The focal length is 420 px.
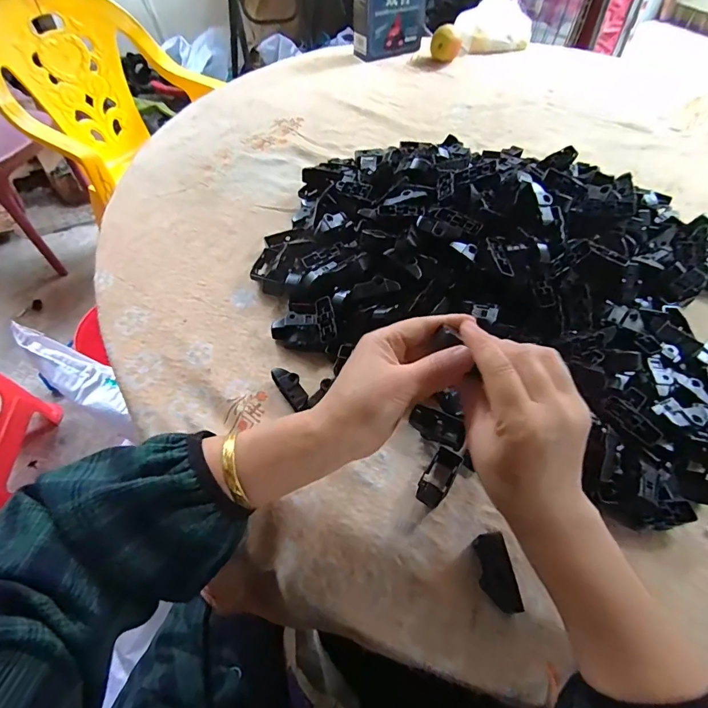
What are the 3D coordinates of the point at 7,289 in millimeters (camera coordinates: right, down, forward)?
(-1313, -245, 1582)

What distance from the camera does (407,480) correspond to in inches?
13.29

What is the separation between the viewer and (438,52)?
0.863m

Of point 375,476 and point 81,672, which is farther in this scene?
point 375,476

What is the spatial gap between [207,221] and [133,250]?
0.095 meters

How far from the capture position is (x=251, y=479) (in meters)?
0.267

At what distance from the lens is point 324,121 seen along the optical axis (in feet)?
2.316

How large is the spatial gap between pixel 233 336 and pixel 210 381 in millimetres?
57

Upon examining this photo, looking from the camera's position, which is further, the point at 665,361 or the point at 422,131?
the point at 422,131

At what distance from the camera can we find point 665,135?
0.712 m

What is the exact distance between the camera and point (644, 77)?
2.857 feet

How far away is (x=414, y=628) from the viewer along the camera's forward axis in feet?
0.920

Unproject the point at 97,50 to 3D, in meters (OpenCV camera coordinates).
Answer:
(-0.829, -0.983, 1.353)

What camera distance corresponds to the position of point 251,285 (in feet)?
1.501

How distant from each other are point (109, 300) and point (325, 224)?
243mm

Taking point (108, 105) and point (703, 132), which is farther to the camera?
point (108, 105)

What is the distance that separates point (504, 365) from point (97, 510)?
254mm

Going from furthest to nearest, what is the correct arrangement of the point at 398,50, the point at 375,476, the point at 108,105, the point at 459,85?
the point at 108,105 → the point at 398,50 → the point at 459,85 → the point at 375,476

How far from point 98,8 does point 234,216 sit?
4.438 ft

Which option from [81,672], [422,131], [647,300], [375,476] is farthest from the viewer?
[422,131]

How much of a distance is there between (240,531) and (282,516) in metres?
0.034

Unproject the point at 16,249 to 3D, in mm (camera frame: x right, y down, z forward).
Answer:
(-1486, -458, 1839)

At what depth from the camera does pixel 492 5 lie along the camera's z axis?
0.885 m
